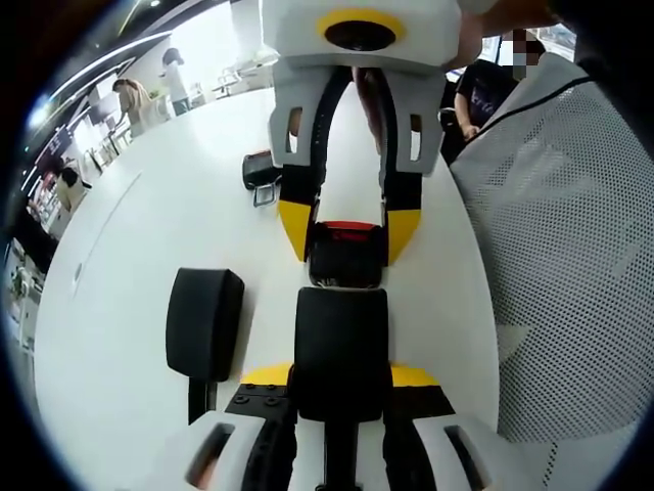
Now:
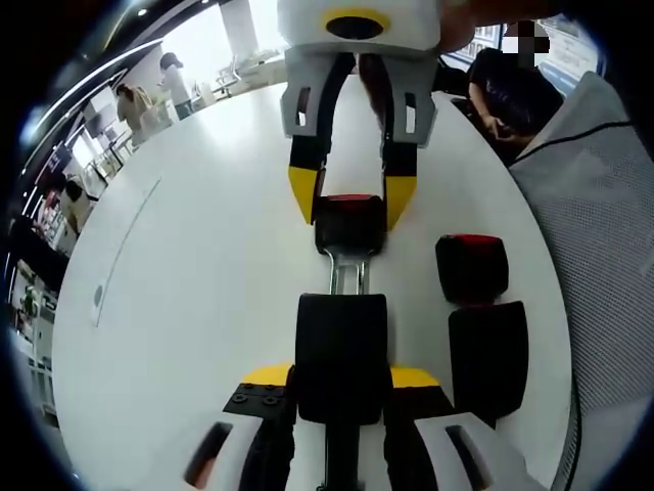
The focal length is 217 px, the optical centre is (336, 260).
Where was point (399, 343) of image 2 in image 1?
[257, 316]
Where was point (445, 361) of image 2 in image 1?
hidden
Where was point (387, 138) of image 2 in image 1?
moved
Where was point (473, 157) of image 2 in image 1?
hidden
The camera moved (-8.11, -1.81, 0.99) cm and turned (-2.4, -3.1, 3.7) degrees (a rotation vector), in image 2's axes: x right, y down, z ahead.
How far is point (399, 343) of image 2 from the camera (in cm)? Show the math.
Same point in image 1: (257, 316)
Lens distortion: too large to triangulate
Depth: about 12.5 cm
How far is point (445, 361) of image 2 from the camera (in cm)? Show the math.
Same point in image 1: hidden, so can't triangulate
Depth: about 11.6 cm
